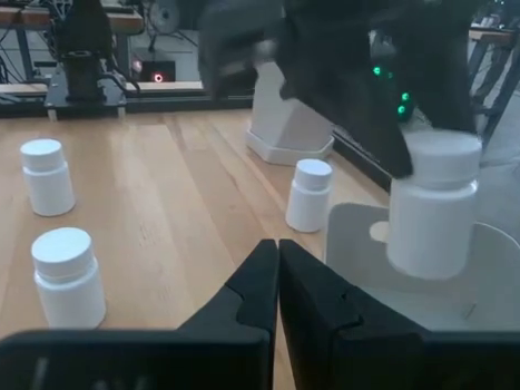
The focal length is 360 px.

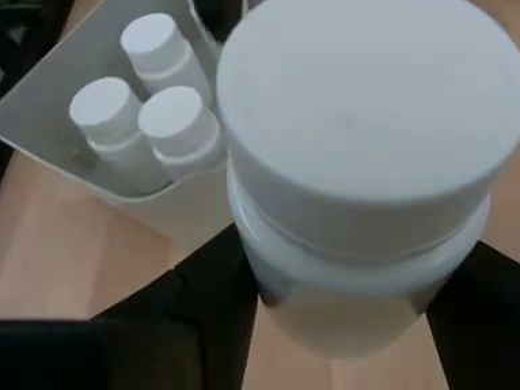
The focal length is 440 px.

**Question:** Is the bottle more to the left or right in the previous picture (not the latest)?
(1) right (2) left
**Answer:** 1

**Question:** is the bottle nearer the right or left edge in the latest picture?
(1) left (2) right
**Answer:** 1

